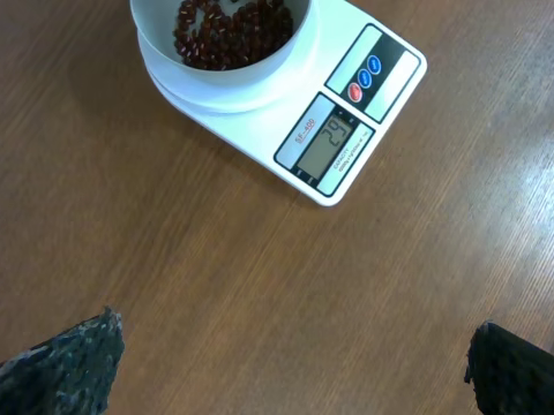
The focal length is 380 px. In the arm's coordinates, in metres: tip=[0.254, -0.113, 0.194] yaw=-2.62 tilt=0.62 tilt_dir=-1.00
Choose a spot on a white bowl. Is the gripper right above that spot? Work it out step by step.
White bowl: pixel (161, 16)
Spot straight below the gripper: (309, 292)
Error right in the picture ≈ -0.108 m
Error up in the picture ≈ 0.198 m
Picture right, in the arm's axes = (cos(yaw), sin(yaw)) = (cos(-2.62), sin(-2.62)) = (-0.867, -0.498)
Picture up, in the arm's axes = (-sin(yaw), cos(yaw)) = (0.498, -0.867)
Move = error right * picture right + error up * picture up = -0.108 * (-0.867, -0.498) + 0.198 * (0.498, -0.867) = (0.192, -0.118) m
Goal = tip + move = (0.254, -0.113) + (0.192, -0.118) = (0.446, -0.231) m
Length of the move = sqrt(0.192^2 + (-0.118)^2) = 0.225 m
Lined up (within 0.02 m)? 0.225 >= 0.02, so no
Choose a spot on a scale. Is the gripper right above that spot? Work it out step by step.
Scale: pixel (305, 117)
Spot straight below the gripper: (309, 292)
Error right in the picture ≈ -0.003 m
Error up in the picture ≈ 0.137 m
Picture right, in the arm's axes = (cos(yaw), sin(yaw)) = (cos(-2.62), sin(-2.62)) = (-0.867, -0.498)
Picture up, in the arm's axes = (-sin(yaw), cos(yaw)) = (0.498, -0.867)
Move = error right * picture right + error up * picture up = -0.003 * (-0.867, -0.498) + 0.137 * (0.498, -0.867) = (0.071, -0.117) m
Goal = tip + move = (0.254, -0.113) + (0.071, -0.117) = (0.325, -0.230) m
Length of the move = sqrt(0.071^2 + (-0.117)^2) = 0.137 m
Lined up (within 0.02 m)? 0.137 >= 0.02, so no
